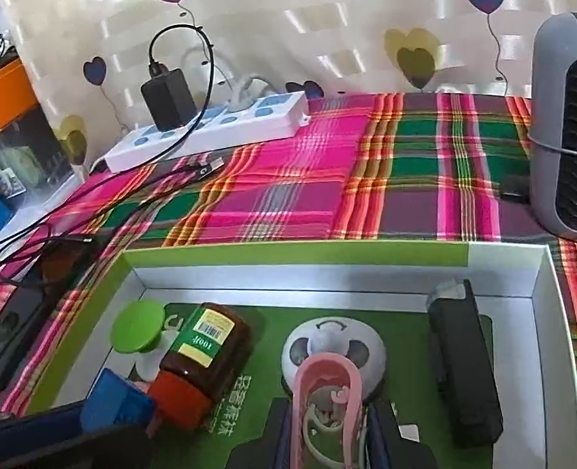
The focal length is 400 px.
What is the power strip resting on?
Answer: It is resting on a table covered with a colourful plaid cloth.
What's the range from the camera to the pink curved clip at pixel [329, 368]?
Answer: About 5 inches.
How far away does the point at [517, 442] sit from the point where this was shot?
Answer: About 5 inches.
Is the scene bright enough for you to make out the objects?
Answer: Yes, the scene is lit well enough to make out the objects clearly.
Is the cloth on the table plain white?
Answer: No, it's multicoloured plaid.
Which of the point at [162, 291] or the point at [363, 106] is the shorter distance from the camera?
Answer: The point at [162, 291].
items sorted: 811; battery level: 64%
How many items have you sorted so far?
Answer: 811 items
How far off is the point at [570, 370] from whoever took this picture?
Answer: About 4 inches.
